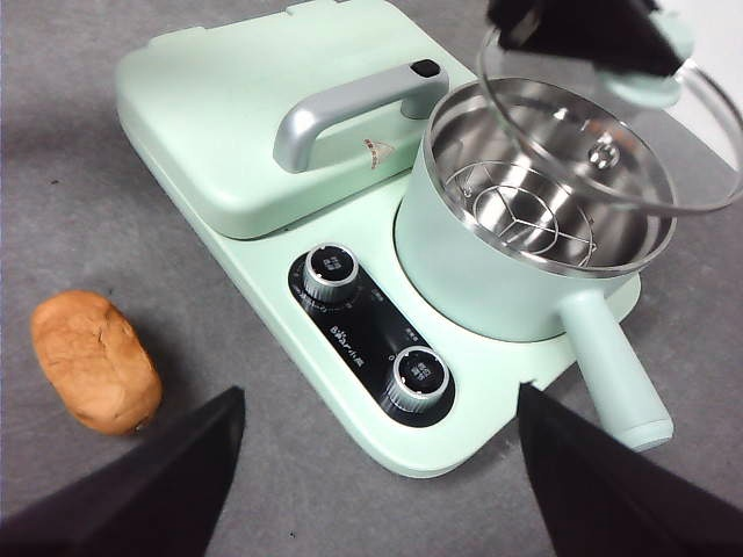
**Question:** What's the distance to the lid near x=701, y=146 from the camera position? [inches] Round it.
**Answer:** Approximately 24 in.

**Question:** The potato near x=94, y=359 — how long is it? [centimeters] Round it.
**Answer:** Approximately 9 cm.

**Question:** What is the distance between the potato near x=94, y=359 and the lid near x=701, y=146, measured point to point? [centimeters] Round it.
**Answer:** Approximately 66 cm.

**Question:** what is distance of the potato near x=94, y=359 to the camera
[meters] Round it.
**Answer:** Approximately 0.29 m.

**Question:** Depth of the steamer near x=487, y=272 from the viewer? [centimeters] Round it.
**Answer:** Approximately 29 cm.

